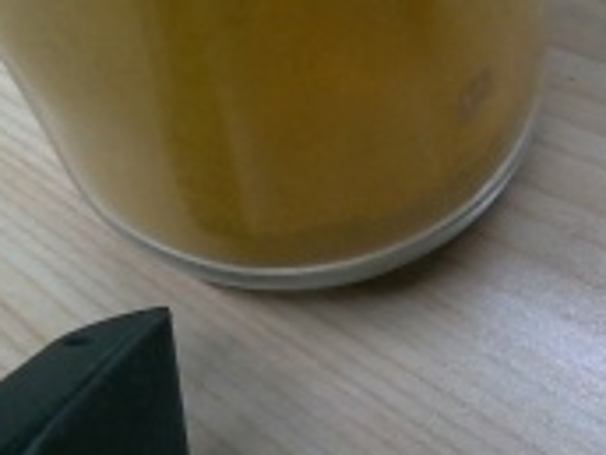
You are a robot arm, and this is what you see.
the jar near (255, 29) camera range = 0.08 m
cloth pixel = Not found
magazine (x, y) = Not in view
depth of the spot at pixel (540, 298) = 0.11 m
